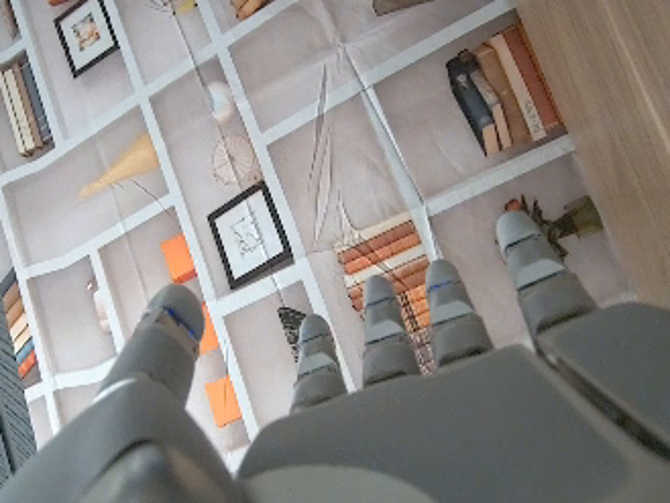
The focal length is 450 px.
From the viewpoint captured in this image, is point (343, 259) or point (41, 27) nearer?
point (343, 259)

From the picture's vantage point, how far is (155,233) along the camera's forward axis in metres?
0.63

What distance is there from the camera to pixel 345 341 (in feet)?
1.86

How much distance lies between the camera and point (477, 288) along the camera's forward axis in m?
0.55

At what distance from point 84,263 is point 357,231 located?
419mm

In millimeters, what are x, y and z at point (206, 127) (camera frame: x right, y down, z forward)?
(-183, -161, 628)

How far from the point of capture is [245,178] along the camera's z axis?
610 millimetres

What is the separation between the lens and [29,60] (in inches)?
27.97

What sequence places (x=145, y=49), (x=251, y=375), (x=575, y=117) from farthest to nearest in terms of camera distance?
(x=145, y=49) > (x=251, y=375) > (x=575, y=117)

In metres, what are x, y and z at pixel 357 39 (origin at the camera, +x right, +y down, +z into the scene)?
(0.025, -0.249, 0.594)

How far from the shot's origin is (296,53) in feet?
2.00

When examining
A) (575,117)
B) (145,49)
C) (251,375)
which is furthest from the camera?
(145,49)

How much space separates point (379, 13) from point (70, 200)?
0.52 metres

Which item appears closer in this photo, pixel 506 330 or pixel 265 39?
pixel 506 330

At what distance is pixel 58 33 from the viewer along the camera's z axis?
2.296ft

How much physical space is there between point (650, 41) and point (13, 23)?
88.4 centimetres

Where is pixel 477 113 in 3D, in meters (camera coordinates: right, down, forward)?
(0.165, -0.150, 0.563)

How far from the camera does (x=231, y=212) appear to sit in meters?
0.61

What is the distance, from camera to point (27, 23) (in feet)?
2.35

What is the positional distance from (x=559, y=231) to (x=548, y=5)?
21.7 cm

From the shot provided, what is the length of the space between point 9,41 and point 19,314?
428mm

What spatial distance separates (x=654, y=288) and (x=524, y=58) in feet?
0.88
